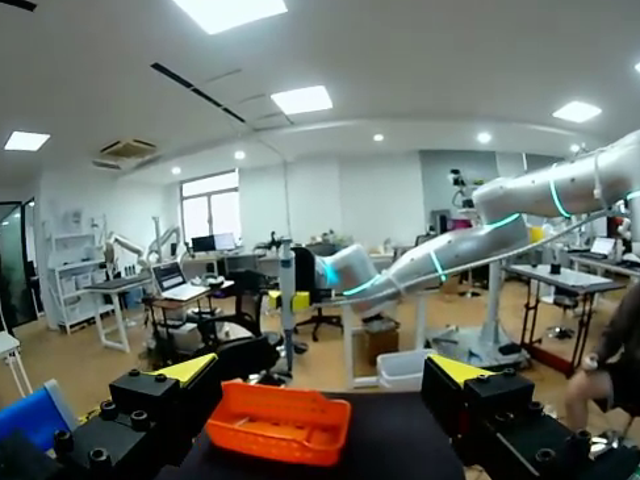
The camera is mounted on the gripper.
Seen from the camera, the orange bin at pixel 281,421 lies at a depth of 53 centimetres.
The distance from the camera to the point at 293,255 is 43 centimetres.
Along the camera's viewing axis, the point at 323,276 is 64 centimetres out.
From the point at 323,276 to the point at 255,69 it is 227 centimetres.
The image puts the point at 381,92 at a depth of 281 centimetres.
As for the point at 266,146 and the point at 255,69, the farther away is the point at 266,146.
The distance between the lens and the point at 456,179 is 198 centimetres.
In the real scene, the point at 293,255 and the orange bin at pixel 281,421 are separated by 40 centimetres, point to point.
